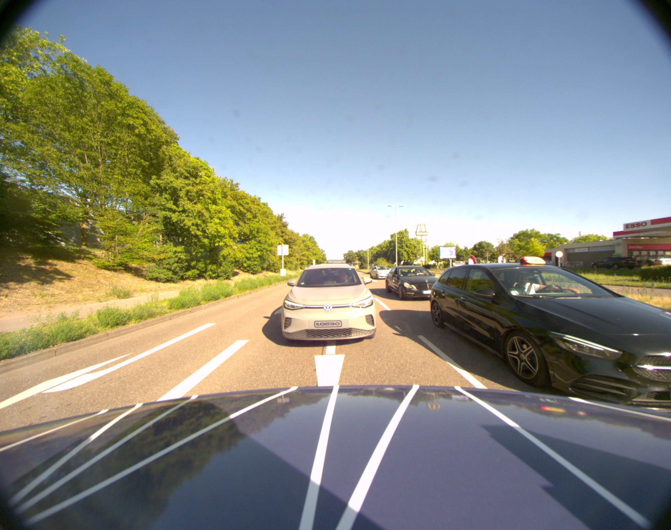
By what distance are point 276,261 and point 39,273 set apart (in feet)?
95.0

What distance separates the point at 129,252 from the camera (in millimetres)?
13220

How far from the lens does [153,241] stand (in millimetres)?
18010

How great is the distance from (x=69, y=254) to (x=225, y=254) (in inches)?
356

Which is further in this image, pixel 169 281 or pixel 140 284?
pixel 169 281

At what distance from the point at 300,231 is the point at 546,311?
258 feet

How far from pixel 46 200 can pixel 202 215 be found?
253 inches

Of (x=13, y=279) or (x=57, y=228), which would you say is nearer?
(x=13, y=279)

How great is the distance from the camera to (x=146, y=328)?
6696 millimetres

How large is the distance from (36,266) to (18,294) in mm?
2981

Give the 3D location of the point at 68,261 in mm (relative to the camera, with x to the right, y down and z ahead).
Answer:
(-13850, -301, 12157)

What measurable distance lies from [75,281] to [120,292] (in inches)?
80.6

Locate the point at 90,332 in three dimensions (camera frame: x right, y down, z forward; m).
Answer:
(-5.92, 1.57, 5.67)

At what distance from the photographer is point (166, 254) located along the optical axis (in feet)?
47.7

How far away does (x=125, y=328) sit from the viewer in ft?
20.8

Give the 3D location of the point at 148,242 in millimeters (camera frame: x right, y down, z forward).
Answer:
(-13755, -1817, 17179)

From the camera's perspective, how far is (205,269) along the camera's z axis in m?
18.6

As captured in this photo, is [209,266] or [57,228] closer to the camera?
[57,228]

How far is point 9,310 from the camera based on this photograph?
739 cm

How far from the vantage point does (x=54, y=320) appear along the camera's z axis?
701cm

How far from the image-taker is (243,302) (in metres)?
11.8

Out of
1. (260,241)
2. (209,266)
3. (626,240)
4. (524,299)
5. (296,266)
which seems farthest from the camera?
(296,266)

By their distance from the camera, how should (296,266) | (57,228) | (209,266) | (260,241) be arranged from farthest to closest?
1. (296,266)
2. (260,241)
3. (209,266)
4. (57,228)
